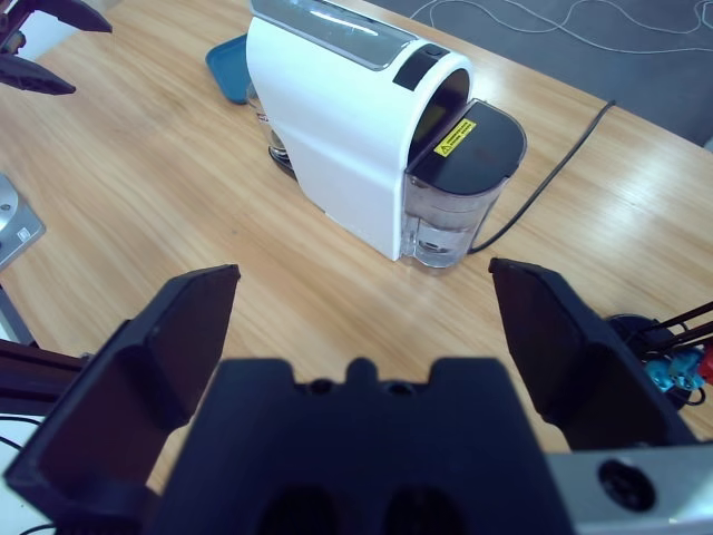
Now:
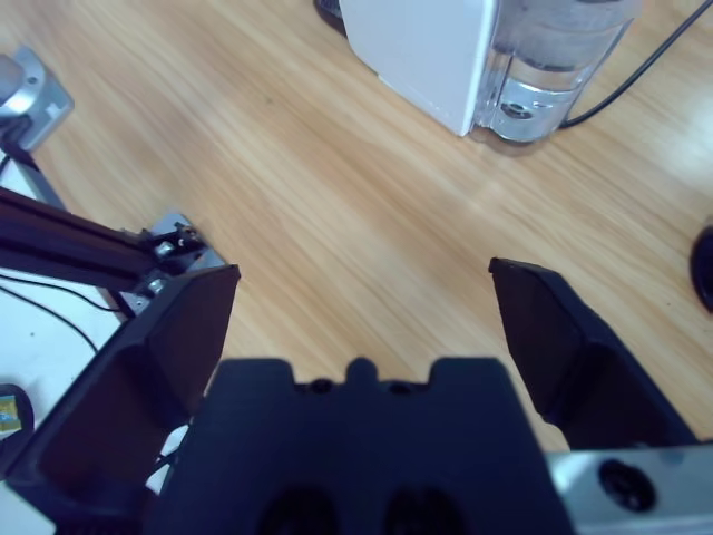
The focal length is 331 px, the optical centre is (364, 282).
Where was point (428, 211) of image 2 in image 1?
[371, 322]
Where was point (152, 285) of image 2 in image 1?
hidden
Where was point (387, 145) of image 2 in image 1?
[334, 268]
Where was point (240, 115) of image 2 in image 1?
[206, 243]
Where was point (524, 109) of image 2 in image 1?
[436, 246]
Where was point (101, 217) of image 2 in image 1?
[64, 338]
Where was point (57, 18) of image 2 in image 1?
[33, 148]
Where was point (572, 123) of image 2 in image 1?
[477, 249]
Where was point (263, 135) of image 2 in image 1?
[227, 260]
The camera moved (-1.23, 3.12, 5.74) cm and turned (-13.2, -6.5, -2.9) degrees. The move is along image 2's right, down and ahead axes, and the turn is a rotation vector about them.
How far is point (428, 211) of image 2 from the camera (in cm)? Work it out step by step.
In image 1: (371, 322)
Lens distortion: small
Corrected for the turn = (371, 322) rotated by (13.2, 6.5, 2.9) degrees = (409, 247)
Parallax in y = 247 - 211 = 36 px
Pixels from centre = 247 - 282 = -35 px
Depth = (focal length * move down - pixels from centre * move ahead) / parallax = (331 * 3.12 - (-35) * 5.74) / 36 = (1032.72 - (-200.9)) / 36 = 1233.62 / 36 = 34.3 cm
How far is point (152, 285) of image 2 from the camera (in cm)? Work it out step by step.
In image 1: hidden, so can't triangulate
Depth ≈ 32.7 cm
